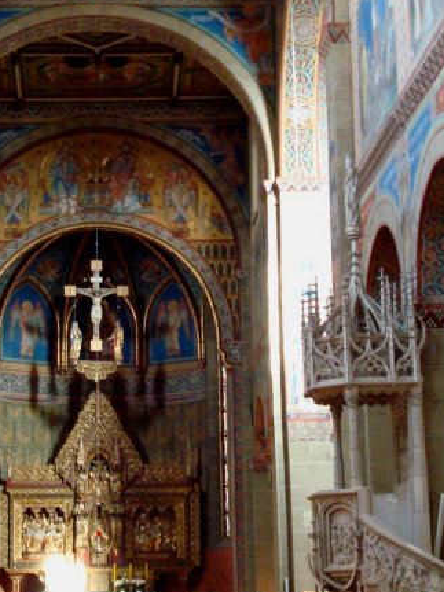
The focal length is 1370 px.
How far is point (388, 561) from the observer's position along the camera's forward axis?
1415 cm

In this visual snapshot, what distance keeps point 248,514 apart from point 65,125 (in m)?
9.75

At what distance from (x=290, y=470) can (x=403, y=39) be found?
10.3 metres

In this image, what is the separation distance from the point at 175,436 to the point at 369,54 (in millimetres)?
20093

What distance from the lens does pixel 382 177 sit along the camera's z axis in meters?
17.7

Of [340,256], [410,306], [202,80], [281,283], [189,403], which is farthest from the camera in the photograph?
[189,403]

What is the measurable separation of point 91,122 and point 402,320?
16.6 m

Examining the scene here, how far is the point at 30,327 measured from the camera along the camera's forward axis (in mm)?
37399

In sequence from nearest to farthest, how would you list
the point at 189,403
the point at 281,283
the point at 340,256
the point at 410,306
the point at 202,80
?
the point at 410,306 < the point at 340,256 < the point at 281,283 < the point at 202,80 < the point at 189,403

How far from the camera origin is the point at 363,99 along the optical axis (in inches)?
739

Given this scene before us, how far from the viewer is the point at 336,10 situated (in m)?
19.6

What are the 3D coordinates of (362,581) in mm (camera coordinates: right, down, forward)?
(1446, 2968, 14463)

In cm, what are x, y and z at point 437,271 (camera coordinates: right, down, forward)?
(252, -29, 1635)

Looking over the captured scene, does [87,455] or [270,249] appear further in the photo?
[87,455]

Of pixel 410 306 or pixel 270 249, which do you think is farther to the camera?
pixel 270 249

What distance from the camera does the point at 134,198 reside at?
105 feet

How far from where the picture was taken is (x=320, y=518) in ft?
49.1

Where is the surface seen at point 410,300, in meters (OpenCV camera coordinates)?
(2.15, 0.04, 15.94)

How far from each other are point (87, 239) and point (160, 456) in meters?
6.20

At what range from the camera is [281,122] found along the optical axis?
25.9 metres

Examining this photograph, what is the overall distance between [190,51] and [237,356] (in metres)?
7.85

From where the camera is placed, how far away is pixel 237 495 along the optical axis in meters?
31.2
